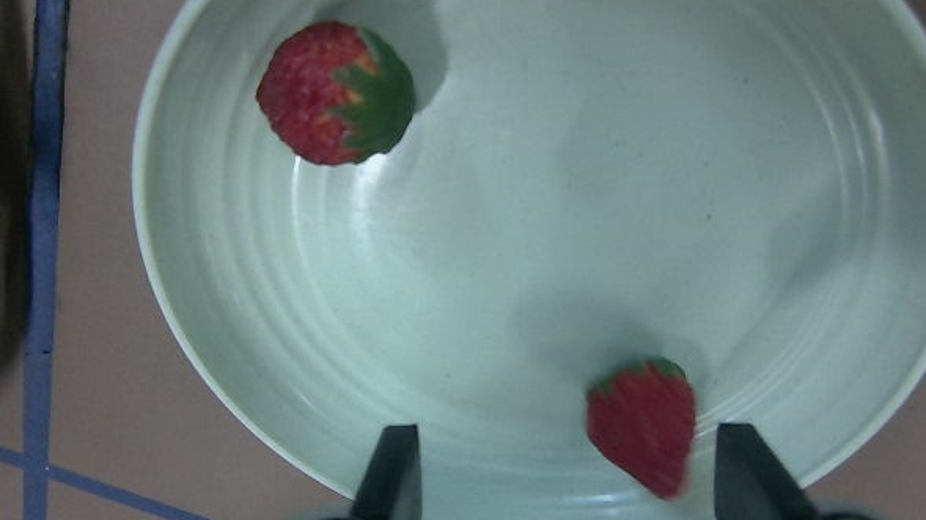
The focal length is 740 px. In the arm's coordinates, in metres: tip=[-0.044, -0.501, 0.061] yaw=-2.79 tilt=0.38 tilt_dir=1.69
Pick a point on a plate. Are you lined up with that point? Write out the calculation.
Plate: pixel (683, 148)
Spot straight below the gripper: (578, 305)
Offset right in the image ≈ 0.024 m
Offset up in the image ≈ 0.048 m
Image right, in the arm's axes = (cos(yaw), sin(yaw)) = (cos(-2.79), sin(-2.79)) = (-0.939, -0.344)
Image up, in the arm's axes = (-sin(yaw), cos(yaw)) = (0.344, -0.939)
Move = offset right × image right + offset up × image up = 0.024 × (-0.939, -0.344) + 0.048 × (0.344, -0.939) = (-0.006, -0.053) m
Target = tip + move = (-0.044, -0.501) + (-0.006, -0.053) = (-0.050, -0.554) m
Distance to move = √((-0.006)² + (-0.053)²) = 0.053 m
Lined up (within 0.02 m)? 0.053 ≥ 0.02, so no
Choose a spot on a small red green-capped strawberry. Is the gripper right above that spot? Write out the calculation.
Small red green-capped strawberry: pixel (337, 96)
Spot straight below the gripper: (578, 305)
Offset right in the image ≈ -0.051 m
Offset up in the image ≈ 0.069 m
Image right, in the arm's axes = (cos(yaw), sin(yaw)) = (cos(-2.79), sin(-2.79)) = (-0.939, -0.344)
Image up, in the arm's axes = (-sin(yaw), cos(yaw)) = (0.344, -0.939)
Move = offset right × image right + offset up × image up = -0.051 × (-0.939, -0.344) + 0.069 × (0.344, -0.939) = (0.072, -0.047) m
Target = tip + move = (-0.044, -0.501) + (0.072, -0.047) = (0.028, -0.548) m
Distance to move = √(0.072² + (-0.047)²) = 0.086 m
Lined up (within 0.02 m)? 0.086 ≥ 0.02, so no
